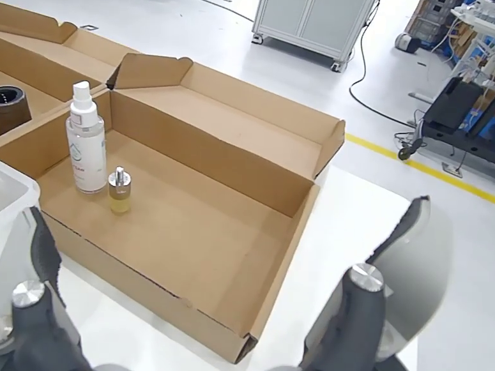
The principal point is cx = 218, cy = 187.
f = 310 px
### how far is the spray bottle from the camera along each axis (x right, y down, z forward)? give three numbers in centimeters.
(-13.5, -6.3, 32.2)

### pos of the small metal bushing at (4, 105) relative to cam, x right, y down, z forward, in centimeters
(-25.6, -10.1, 37.3)

